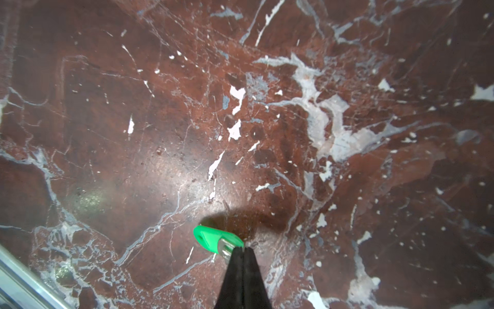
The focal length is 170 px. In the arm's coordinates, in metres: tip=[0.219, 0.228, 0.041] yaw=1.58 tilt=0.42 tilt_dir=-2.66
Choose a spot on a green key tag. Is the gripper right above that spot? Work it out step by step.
Green key tag: at (211, 238)
Spot straight below the gripper: (247, 224)
Error right in the picture: about -0.024 m
Error up in the picture: about -0.006 m
Picture right, in the arm's axes = (cos(yaw), sin(yaw)) = (cos(1.58), sin(1.58)) = (-0.009, 1.000)
Picture up, in the arm's axes = (-sin(yaw), cos(yaw)) = (-1.000, -0.009)
Move = error right * picture right + error up * picture up = -0.024 * (-0.009, 1.000) + (-0.006) * (-1.000, -0.009) = (0.006, -0.024) m
Target = tip + move = (0.219, 0.228) + (0.006, -0.024) = (0.225, 0.204) m
Length of the move = sqrt(0.006^2 + (-0.024)^2) = 0.025 m
Lined up (within 0.02 m)? 0.025 >= 0.02, so no
